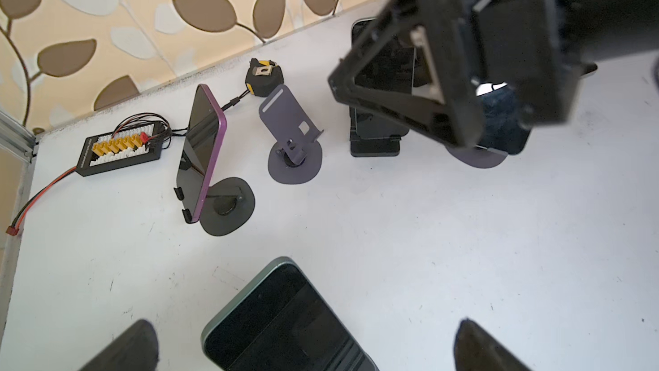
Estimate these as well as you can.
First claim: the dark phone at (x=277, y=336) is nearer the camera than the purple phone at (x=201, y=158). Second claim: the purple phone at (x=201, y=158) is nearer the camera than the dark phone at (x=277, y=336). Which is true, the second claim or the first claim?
The first claim.
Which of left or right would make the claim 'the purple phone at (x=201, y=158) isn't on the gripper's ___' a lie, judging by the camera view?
Left.
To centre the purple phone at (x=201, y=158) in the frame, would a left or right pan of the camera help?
Left.
